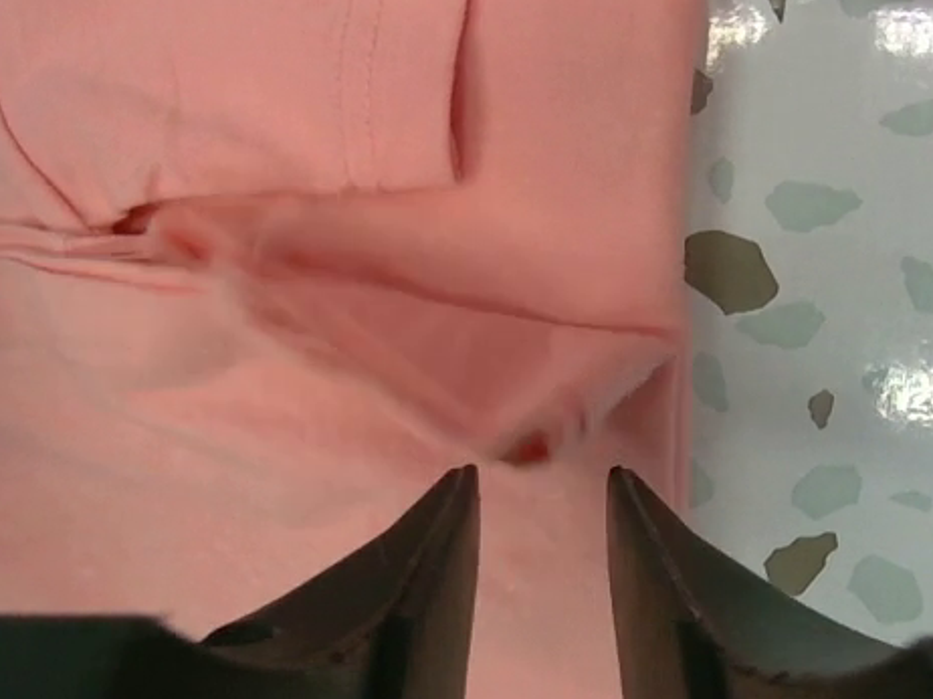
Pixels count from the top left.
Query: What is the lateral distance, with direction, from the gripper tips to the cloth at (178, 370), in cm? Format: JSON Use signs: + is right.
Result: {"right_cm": -8.5}
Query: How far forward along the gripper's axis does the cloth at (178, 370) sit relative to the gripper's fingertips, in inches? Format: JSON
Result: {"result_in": 1.6}
